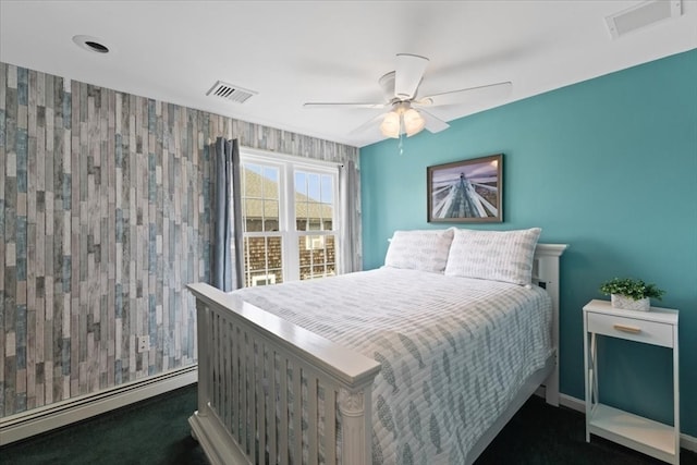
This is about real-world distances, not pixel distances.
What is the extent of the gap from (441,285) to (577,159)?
1.40 metres

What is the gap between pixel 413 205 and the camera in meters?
3.50

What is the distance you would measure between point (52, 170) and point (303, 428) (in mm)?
2465

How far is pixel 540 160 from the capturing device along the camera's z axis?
252cm

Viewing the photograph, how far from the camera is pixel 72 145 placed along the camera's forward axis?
2.23 metres

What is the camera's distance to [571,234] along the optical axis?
2.36 metres

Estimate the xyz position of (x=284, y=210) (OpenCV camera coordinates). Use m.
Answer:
(-0.72, -0.25, 3.53)

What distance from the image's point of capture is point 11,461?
1.82 metres

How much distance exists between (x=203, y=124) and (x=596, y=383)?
377 cm

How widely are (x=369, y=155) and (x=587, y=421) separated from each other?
326 cm

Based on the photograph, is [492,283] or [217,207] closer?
[492,283]

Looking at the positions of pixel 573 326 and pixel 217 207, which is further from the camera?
pixel 217 207

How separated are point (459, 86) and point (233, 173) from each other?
2085 mm

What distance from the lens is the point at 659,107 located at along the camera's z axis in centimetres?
199

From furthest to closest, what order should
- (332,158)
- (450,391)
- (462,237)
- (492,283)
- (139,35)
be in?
(332,158) → (462,237) → (492,283) → (139,35) → (450,391)

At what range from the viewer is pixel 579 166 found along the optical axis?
2.31m

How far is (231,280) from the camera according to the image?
2891mm

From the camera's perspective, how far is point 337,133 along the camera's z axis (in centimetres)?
357

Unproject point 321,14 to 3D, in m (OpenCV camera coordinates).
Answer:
(-0.14, -1.11, 1.58)

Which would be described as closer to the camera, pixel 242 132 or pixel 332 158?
pixel 242 132

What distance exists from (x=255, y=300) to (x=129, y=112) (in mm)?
1911

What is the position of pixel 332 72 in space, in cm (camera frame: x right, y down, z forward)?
(-11, -111, 216)

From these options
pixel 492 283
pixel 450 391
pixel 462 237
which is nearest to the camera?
pixel 450 391
